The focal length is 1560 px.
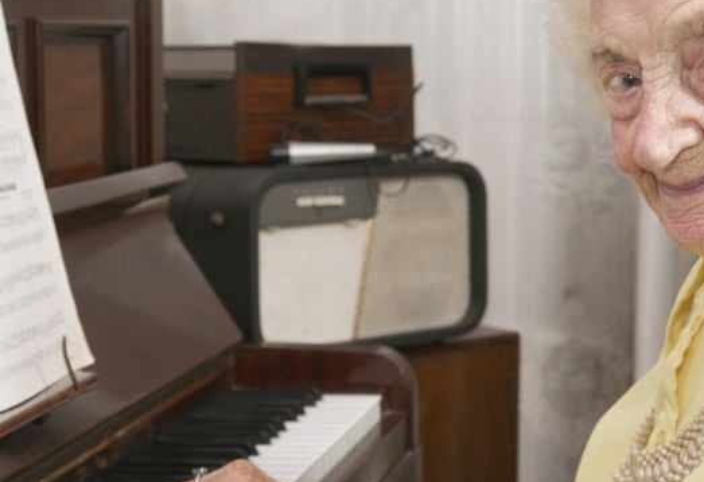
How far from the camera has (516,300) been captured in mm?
3501

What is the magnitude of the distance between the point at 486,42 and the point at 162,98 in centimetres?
125

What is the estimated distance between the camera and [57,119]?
208 cm

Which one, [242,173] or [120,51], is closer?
[120,51]

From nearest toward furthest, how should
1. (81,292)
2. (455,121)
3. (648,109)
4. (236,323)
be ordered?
(648,109), (81,292), (236,323), (455,121)

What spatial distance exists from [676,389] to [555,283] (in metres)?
1.96

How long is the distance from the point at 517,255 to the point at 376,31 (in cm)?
59

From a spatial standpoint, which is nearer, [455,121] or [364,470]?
[364,470]

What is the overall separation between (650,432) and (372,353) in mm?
870

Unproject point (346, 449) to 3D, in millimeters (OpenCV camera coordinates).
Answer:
(-7, 281, 2096)

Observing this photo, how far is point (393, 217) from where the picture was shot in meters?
2.95

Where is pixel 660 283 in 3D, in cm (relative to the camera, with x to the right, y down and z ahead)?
(61, 8, 306)

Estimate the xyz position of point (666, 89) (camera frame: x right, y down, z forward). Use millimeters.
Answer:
(284, -136, 1397)

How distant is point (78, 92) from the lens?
2130 mm

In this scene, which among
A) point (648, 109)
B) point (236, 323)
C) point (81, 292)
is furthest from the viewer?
point (236, 323)

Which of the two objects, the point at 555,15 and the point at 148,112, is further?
the point at 148,112

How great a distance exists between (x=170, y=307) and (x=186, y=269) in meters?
0.11

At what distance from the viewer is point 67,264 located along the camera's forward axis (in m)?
2.05

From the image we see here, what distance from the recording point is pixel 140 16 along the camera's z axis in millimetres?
2292

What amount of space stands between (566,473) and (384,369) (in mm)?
1268

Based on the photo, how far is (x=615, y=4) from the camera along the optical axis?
4.62ft

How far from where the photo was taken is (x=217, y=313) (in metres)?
2.33

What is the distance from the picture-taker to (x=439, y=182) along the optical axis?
119 inches
